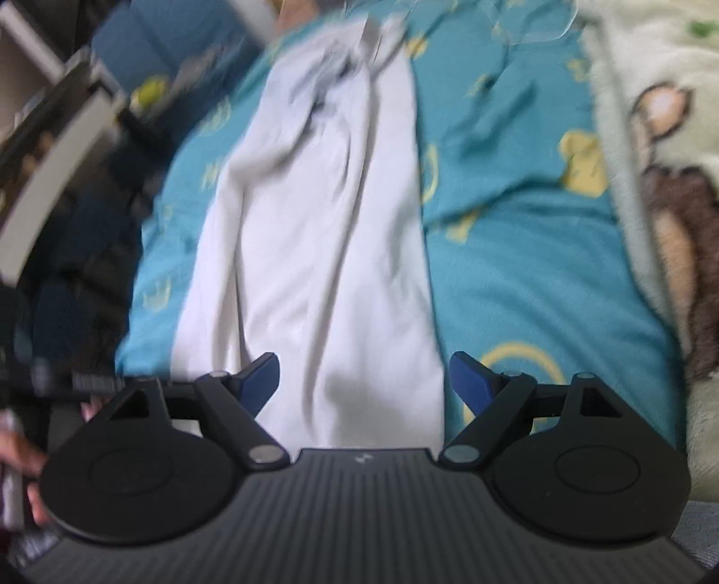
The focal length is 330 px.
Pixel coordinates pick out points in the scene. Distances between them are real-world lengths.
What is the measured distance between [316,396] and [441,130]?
27.4 cm

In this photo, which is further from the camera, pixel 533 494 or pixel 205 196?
pixel 205 196

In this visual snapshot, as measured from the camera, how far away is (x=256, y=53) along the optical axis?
42.70 inches

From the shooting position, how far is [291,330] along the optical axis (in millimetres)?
232

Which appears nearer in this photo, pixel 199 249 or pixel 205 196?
pixel 199 249

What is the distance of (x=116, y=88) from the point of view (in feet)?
3.402

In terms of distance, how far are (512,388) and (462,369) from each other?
0.106ft

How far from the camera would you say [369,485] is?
0.161 feet

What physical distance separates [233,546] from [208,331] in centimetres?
25.9

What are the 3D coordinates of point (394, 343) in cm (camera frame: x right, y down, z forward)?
(1.8, 3.8, 19.7)

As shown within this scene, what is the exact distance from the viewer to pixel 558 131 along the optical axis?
26.6 cm

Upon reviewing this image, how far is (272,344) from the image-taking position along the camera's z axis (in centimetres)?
23.4

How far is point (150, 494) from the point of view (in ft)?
0.130

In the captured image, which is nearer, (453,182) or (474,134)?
(453,182)

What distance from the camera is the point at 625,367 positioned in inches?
6.23

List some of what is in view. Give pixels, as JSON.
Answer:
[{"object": "shelf", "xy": [54, 180]}]

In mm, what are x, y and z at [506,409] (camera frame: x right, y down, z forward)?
(34, 31, 70)

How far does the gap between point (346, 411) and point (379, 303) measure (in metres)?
0.070
